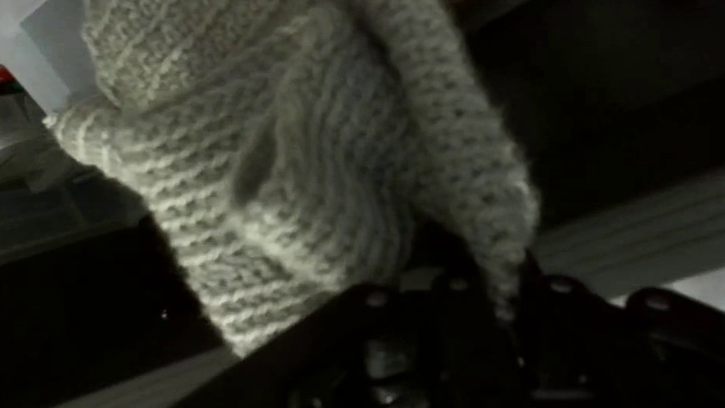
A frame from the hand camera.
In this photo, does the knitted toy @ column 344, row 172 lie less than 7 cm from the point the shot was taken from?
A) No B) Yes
A) No
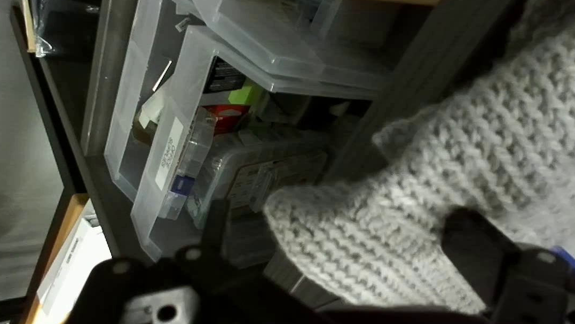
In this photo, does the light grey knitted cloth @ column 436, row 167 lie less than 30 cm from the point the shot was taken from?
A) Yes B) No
A) Yes
